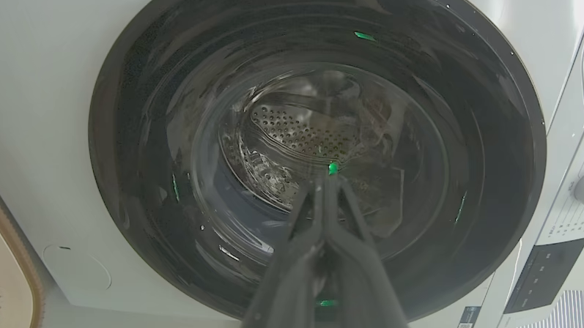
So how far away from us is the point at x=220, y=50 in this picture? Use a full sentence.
The camera is separated from the point at x=220, y=50 by 365 mm.
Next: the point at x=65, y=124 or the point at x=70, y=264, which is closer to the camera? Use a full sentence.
Between the point at x=70, y=264 and the point at x=65, y=124, the nearer to the camera turns out to be the point at x=65, y=124.
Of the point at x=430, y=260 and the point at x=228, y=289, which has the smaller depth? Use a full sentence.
When the point at x=430, y=260 and the point at x=228, y=289 are compared by distance to the camera, the closer is the point at x=430, y=260.
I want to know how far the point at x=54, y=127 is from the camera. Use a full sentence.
The camera's distance to the point at x=54, y=127 comes out to 487 mm.
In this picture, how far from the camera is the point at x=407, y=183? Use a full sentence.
The point at x=407, y=183 has a depth from the camera of 454 mm.
